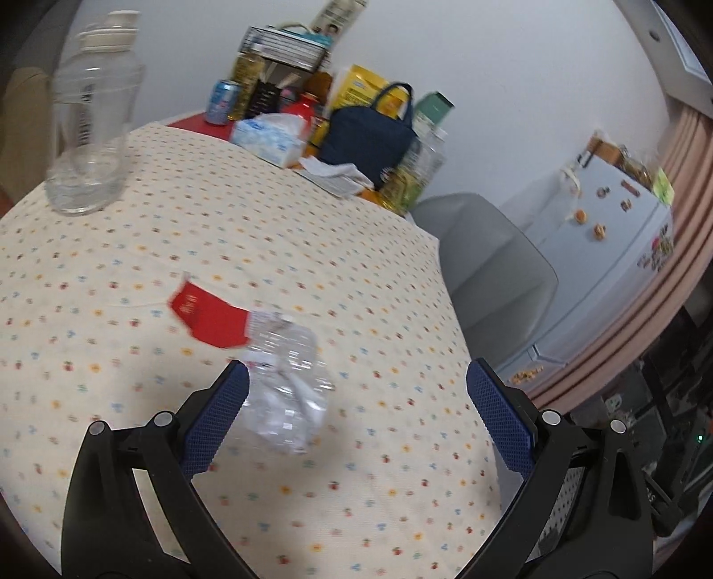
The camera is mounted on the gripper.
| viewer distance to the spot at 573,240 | 879 millimeters. |
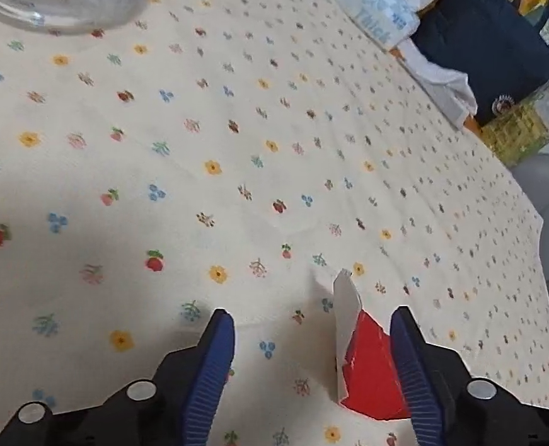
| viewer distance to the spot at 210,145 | 177 millimeters. |
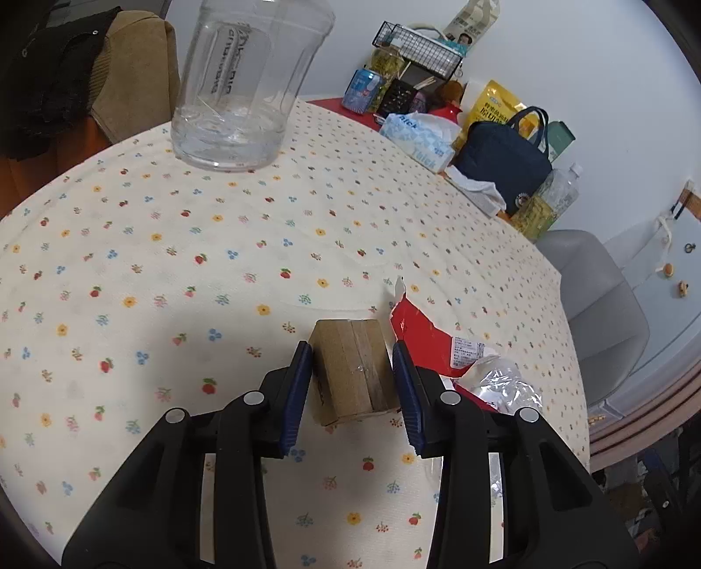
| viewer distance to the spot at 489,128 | 504 millimeters. |
